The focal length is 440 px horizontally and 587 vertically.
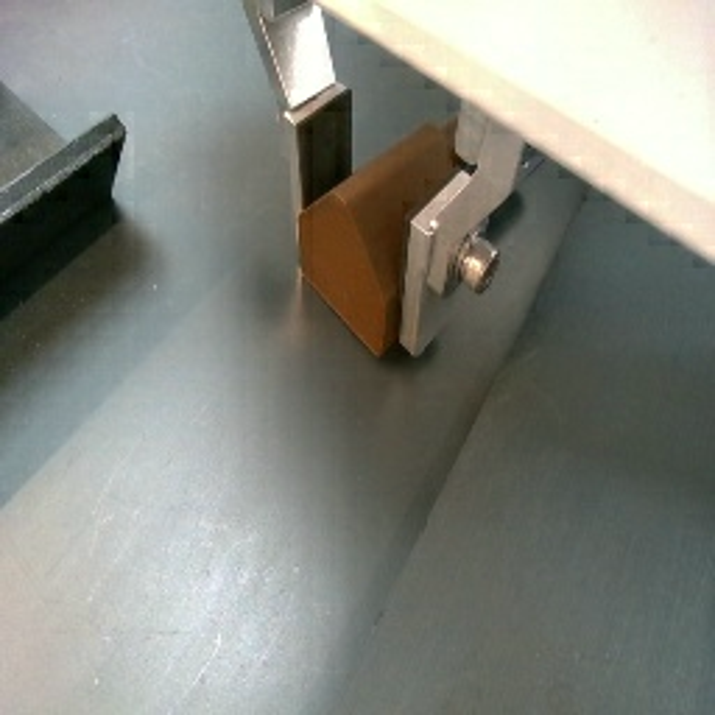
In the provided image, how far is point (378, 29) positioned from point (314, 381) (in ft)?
0.264

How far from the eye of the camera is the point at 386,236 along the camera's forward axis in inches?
4.82

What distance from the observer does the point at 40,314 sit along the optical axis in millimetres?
143

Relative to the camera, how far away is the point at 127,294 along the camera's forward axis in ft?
0.489

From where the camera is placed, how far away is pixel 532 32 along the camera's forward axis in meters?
0.066

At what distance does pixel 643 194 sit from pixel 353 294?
0.263ft

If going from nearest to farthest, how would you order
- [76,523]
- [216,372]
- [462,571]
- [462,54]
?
1. [462,54]
2. [462,571]
3. [76,523]
4. [216,372]

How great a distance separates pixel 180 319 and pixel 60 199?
0.142ft

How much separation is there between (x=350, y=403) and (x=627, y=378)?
0.075 meters

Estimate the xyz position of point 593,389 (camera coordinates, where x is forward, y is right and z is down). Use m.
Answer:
(0.108, 0.061, 0.006)

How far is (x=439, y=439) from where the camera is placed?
134 millimetres

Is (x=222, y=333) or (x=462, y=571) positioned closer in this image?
(x=462, y=571)

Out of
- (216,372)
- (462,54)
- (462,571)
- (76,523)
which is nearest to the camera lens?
(462,54)

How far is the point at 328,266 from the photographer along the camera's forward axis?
13.6 cm

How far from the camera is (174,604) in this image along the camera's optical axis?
11.0cm

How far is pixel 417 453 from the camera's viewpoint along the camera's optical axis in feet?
0.431

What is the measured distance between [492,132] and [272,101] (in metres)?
0.135

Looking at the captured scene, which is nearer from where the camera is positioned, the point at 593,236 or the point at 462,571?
the point at 462,571

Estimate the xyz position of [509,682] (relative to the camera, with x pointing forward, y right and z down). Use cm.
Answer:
(7.6, 2.8, 4.3)

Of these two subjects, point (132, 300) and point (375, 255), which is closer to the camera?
point (375, 255)

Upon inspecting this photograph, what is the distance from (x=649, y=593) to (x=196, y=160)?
0.181 meters

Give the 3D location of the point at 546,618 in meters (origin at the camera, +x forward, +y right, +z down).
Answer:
(0.080, 0.036, 0.036)

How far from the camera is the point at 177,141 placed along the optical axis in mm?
184
